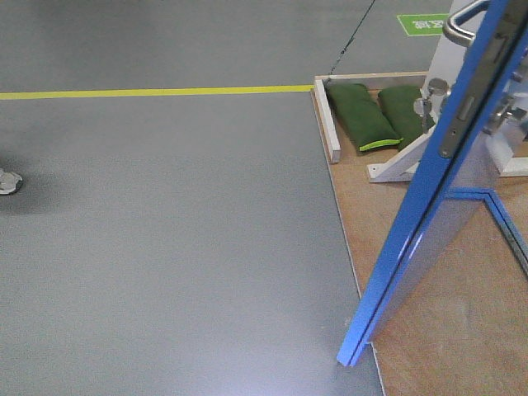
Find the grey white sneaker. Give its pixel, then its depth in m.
(11, 182), 1.668 m
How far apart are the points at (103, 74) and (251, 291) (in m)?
1.678
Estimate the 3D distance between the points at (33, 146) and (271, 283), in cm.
130.2
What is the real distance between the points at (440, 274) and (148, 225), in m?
1.089
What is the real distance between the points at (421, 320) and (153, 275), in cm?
91.8
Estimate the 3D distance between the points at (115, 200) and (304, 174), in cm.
80.2
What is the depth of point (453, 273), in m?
1.423
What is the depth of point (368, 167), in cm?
173.4
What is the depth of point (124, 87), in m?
2.172
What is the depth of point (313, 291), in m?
1.400
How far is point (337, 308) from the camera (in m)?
1.359
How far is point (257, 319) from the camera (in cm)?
133.4
